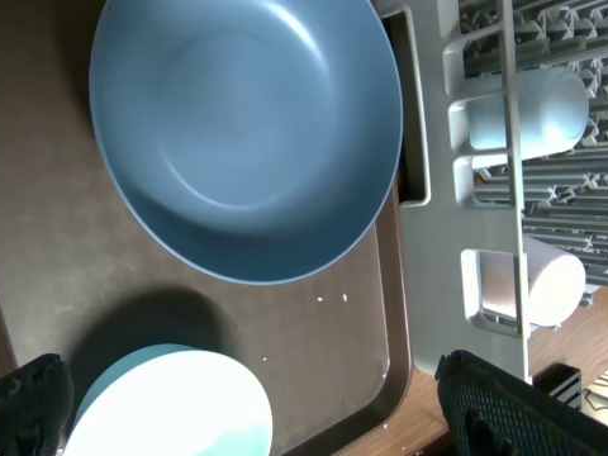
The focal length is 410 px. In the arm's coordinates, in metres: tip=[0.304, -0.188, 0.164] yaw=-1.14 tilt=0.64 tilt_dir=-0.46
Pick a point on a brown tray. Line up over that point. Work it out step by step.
Brown tray: pixel (72, 286)
Where the gripper would land: (106, 267)
Error right in the picture: about -0.019 m
Error up in the picture: about -0.010 m
Picture right, in the arm's axes = (cos(yaw), sin(yaw)) = (cos(-1.14), sin(-1.14)) = (0.418, -0.909)
Picture up, in the arm's axes = (-sin(yaw), cos(yaw)) = (0.909, 0.418)
Move = error right * picture right + error up * picture up = -0.019 * (0.418, -0.909) + (-0.010) * (0.909, 0.418) = (-0.017, 0.013) m
New position = tip + move = (0.304, -0.188) + (-0.017, 0.013) = (0.287, -0.175) m
Distance to move = sqrt((-0.017)^2 + 0.013^2) = 0.021 m
Lined up before the move (within 0.02 m)? 0.021 >= 0.02, so no
